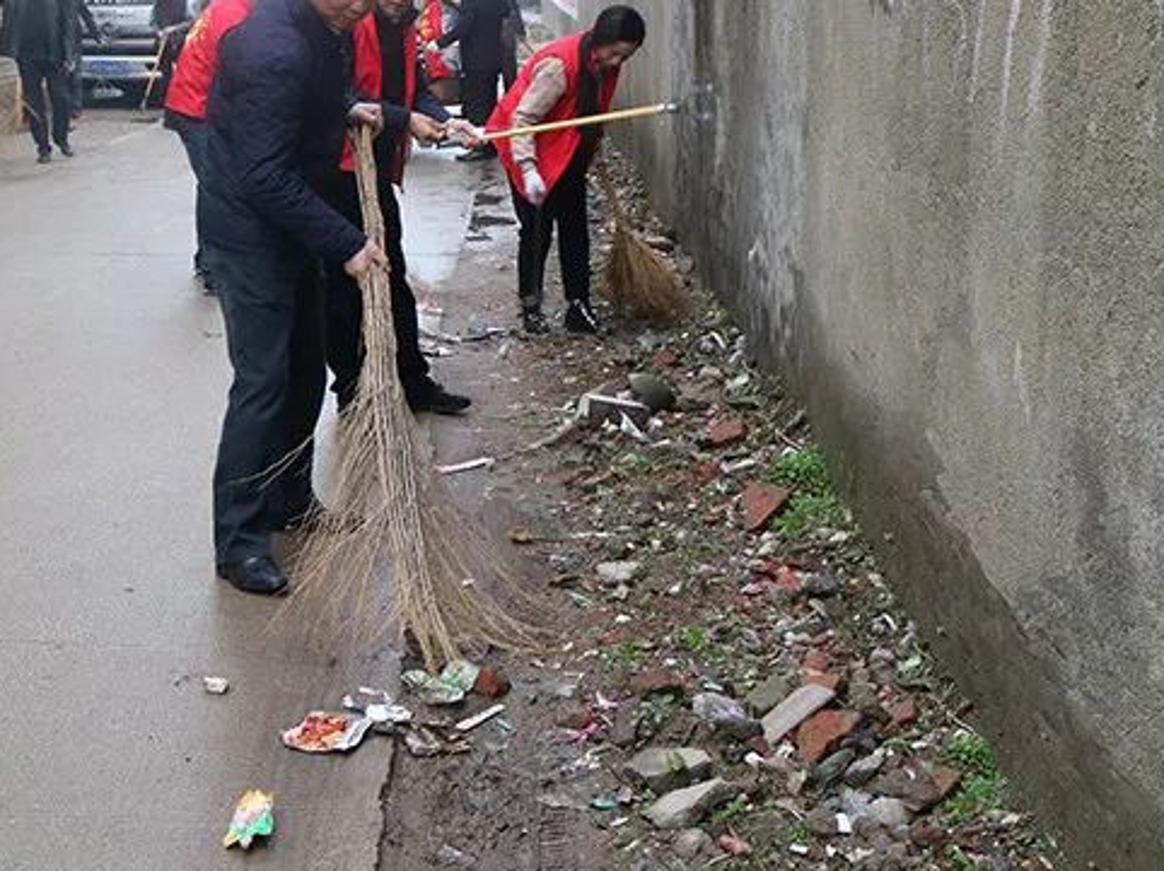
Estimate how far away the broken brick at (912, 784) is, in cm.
386.3
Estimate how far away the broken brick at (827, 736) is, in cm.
407.8
